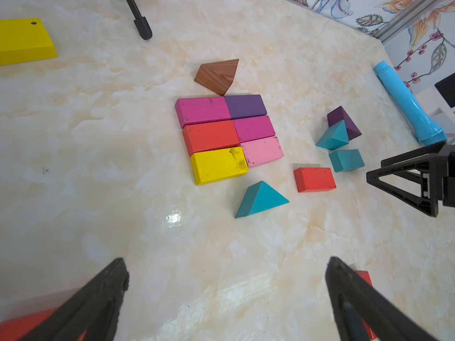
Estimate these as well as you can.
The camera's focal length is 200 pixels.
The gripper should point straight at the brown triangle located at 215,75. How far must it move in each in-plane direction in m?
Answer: left: 0.015 meters / up: 0.057 meters
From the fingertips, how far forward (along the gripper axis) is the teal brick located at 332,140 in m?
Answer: 0.223 meters
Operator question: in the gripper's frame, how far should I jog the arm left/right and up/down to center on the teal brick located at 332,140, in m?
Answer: right: 0.159 meters / down: 0.035 meters
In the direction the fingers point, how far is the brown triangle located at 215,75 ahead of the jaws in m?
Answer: 0.195 meters
